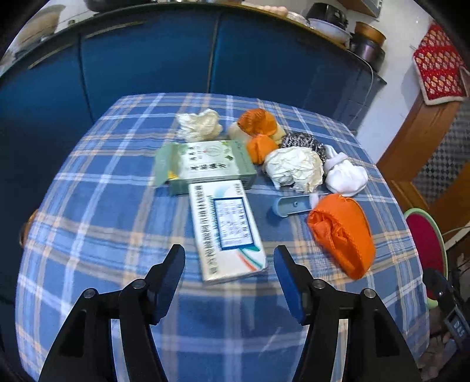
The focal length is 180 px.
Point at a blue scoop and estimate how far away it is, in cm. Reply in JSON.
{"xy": [290, 205], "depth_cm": 18.7}
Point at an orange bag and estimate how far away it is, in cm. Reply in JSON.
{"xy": [342, 231], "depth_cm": 14.4}
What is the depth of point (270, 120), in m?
0.206
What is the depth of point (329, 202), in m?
0.170
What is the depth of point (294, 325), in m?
0.116
